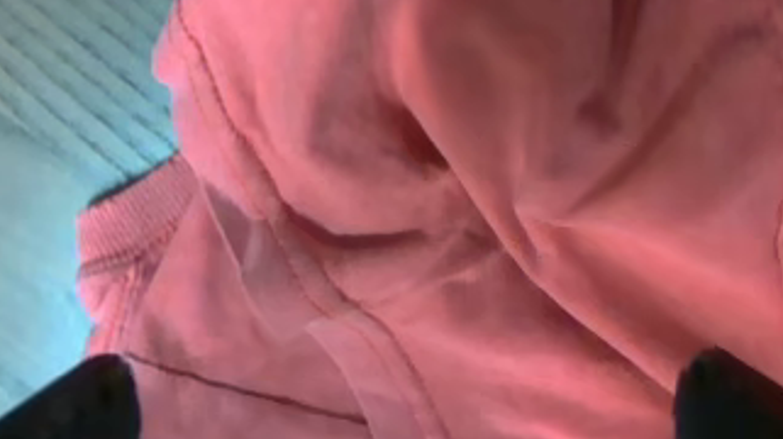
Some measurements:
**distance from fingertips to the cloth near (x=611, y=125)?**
97mm

